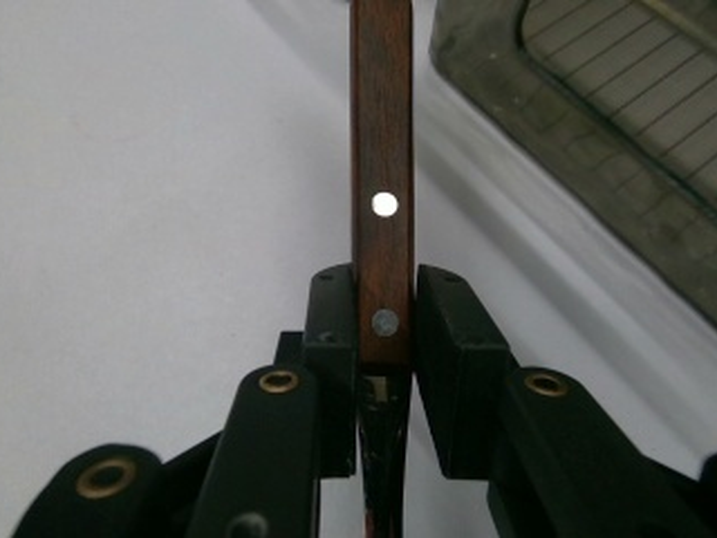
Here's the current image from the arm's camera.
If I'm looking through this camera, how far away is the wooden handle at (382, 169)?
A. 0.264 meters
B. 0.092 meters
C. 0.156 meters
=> B.
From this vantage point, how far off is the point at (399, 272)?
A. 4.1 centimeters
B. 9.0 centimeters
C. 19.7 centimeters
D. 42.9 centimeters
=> B.
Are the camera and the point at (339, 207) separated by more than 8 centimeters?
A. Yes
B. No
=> A.
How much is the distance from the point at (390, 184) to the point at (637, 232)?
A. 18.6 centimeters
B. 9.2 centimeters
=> B.
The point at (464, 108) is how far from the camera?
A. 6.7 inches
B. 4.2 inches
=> A.
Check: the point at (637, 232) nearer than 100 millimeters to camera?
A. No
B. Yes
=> A.
